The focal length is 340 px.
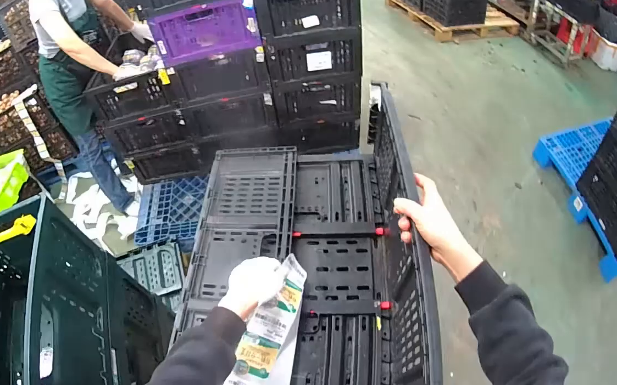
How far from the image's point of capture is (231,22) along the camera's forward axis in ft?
3.534

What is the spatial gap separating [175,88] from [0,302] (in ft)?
3.310

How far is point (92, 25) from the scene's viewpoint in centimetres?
109.7

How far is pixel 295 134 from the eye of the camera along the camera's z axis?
1526 mm

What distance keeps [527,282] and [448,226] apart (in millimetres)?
1298

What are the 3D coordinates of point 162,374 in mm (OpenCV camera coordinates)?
(-151, 205, 307)

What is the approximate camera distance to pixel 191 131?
140.7 cm

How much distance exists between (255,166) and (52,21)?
0.976 metres

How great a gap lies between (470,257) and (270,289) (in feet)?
0.931

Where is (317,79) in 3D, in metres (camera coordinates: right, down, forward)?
(0.050, -0.463, 1.339)

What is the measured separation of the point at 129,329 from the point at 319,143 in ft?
3.784

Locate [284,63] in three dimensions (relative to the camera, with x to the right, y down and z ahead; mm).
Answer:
(-81, -505, 1255)

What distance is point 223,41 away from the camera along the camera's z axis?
1119 millimetres

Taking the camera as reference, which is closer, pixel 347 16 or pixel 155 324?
pixel 155 324

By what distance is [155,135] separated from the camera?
138.6 centimetres

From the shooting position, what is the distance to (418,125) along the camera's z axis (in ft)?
6.222

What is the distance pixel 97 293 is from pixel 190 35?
3.082ft

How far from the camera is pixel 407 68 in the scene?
2124mm

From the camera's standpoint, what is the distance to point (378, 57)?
2.217 meters
